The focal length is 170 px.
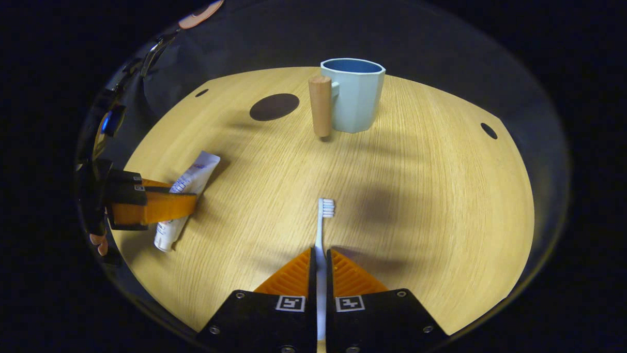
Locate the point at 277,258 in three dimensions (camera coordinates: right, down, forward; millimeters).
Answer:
(-36, 91, 145)

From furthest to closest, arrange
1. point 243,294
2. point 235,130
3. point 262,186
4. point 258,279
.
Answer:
1. point 235,130
2. point 262,186
3. point 258,279
4. point 243,294

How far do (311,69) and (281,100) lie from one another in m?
0.193

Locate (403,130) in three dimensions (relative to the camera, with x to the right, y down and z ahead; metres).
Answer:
(0.133, -0.079, 0.214)

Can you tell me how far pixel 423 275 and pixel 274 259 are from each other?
157 mm

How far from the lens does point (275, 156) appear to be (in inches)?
8.36

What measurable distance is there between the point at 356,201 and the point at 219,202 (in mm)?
165

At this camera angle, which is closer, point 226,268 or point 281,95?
point 226,268

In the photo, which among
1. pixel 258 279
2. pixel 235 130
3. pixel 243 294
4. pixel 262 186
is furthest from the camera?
pixel 235 130

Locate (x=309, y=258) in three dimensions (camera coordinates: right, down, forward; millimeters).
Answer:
(-4, 75, 120)

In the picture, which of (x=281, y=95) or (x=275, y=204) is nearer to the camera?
(x=275, y=204)

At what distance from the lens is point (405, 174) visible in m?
0.177

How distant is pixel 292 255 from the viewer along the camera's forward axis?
145mm

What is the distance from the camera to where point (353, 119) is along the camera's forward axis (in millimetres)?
196

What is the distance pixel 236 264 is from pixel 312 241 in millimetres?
91

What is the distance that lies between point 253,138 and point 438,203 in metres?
0.271

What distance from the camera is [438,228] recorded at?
0.453 ft

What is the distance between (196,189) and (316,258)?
0.574 feet

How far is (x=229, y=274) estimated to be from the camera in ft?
0.449

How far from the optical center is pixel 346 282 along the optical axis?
3.36 inches

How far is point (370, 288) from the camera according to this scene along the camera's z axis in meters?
0.074

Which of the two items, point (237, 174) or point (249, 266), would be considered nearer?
point (249, 266)

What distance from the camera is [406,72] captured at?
28.7 centimetres
